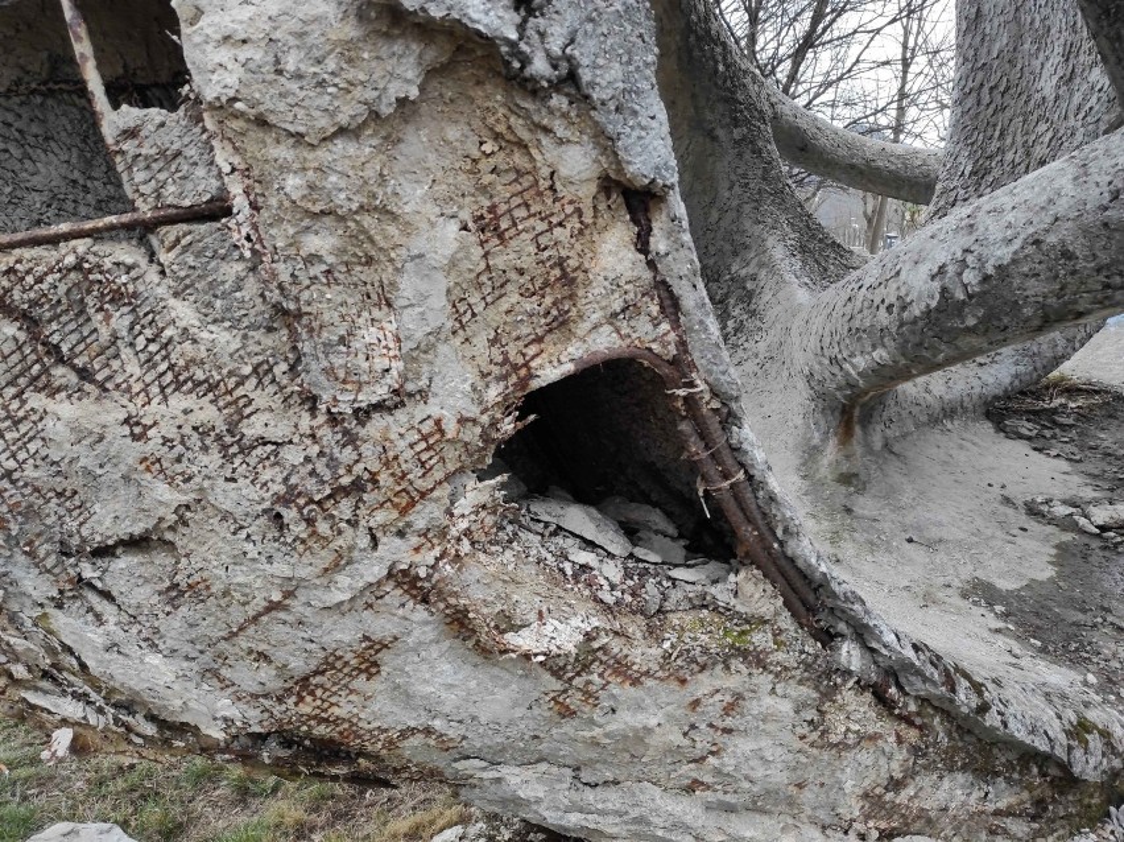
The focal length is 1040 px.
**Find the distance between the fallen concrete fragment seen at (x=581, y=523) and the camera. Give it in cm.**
I'd say 113.6 cm.

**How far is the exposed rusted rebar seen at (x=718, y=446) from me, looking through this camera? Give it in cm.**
103.3 cm or so.

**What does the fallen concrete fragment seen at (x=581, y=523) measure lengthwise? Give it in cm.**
It measures roughly 12.4 cm.

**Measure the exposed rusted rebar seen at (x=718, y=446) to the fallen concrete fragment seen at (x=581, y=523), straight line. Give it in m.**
0.191 m

